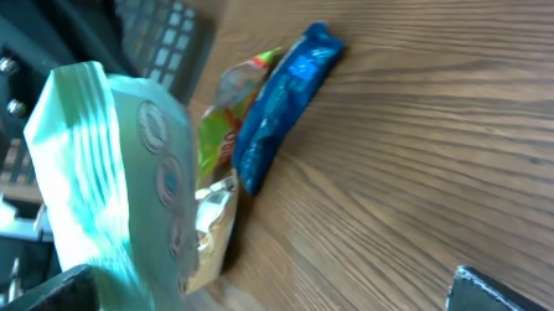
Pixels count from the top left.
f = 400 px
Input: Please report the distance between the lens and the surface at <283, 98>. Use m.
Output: 0.397 metres
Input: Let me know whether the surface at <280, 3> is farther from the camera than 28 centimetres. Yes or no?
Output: Yes
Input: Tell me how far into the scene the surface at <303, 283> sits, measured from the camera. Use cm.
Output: 35.5 centimetres
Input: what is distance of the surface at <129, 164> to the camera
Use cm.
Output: 8.8 centimetres
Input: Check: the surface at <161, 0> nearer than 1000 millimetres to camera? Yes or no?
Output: Yes
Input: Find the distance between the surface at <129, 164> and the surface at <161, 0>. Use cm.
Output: 59.8 centimetres
